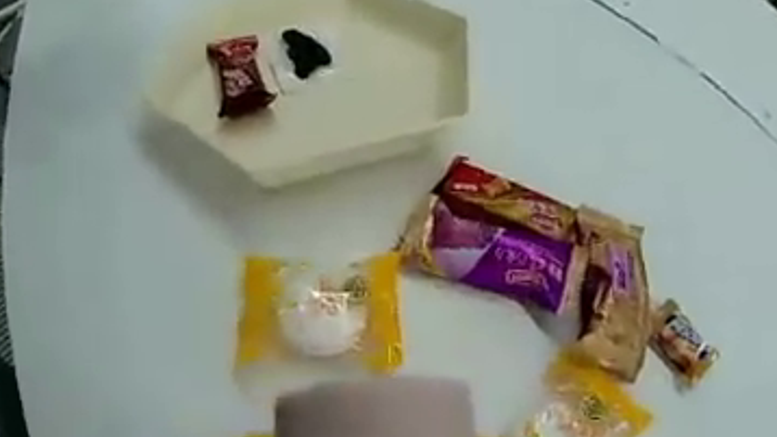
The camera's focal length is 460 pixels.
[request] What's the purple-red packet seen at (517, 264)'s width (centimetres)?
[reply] 3.1 cm
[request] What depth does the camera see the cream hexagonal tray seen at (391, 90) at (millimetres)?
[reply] 286 mm
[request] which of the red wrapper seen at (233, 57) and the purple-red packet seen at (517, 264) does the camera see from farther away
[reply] the red wrapper
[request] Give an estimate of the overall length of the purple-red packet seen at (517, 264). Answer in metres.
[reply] 0.085 m
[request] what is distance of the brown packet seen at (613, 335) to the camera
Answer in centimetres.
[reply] 17.9 cm
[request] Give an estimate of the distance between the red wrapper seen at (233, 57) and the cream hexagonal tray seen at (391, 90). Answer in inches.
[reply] 4.3 in
